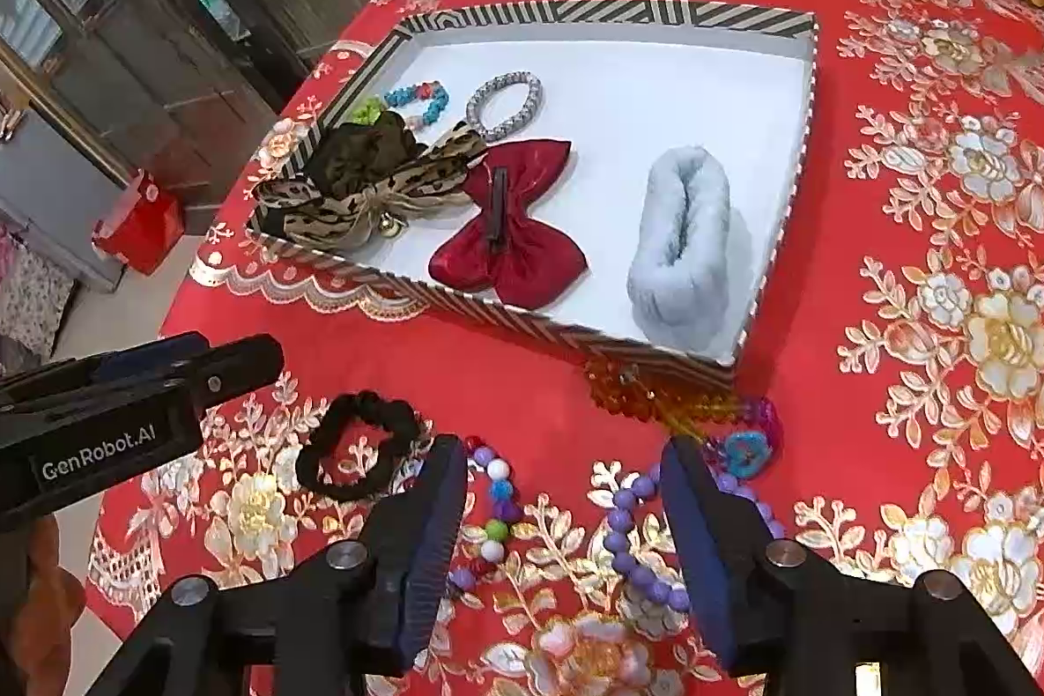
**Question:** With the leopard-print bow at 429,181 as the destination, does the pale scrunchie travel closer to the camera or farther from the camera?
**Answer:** Farther

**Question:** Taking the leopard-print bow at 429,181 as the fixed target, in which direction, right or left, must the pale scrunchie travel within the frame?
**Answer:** Left

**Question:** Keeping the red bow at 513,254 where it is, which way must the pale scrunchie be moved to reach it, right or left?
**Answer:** Left

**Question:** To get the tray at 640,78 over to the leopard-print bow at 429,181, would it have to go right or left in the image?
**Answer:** Left

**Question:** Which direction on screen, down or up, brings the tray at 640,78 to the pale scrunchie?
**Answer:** Down

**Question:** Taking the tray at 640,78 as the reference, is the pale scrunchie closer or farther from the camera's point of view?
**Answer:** Closer

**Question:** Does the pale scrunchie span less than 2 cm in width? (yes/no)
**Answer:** No

